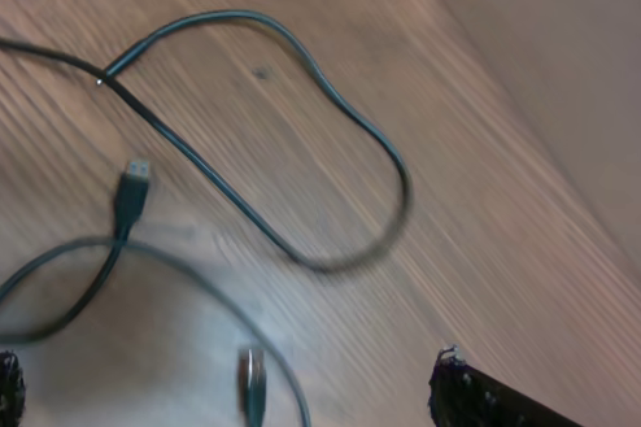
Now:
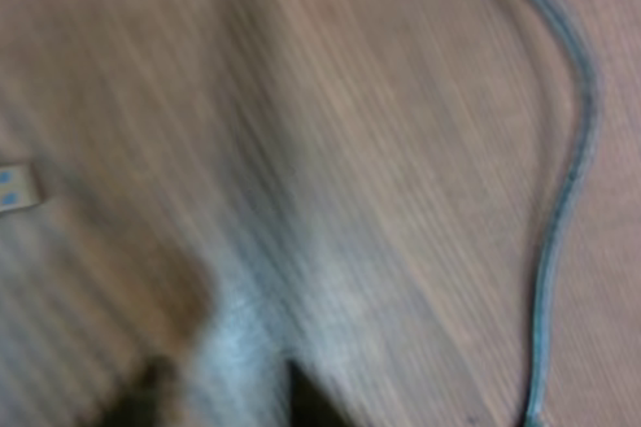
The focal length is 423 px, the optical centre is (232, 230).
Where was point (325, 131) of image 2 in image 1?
out of view
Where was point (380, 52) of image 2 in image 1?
out of view
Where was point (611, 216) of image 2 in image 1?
out of view
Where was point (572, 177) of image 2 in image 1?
out of view
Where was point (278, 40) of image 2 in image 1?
out of view
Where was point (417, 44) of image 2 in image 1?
out of view
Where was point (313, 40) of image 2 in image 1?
out of view
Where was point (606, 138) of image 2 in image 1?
out of view
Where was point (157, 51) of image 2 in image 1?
out of view
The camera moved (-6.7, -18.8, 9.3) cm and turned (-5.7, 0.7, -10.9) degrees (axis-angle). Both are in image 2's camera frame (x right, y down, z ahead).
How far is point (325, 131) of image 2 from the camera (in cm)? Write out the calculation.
In image 1: out of view, so can't triangulate
Estimated depth ≈ 14.6 cm
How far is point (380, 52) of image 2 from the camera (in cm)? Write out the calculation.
In image 1: out of view, so can't triangulate
Estimated depth ≈ 15.1 cm
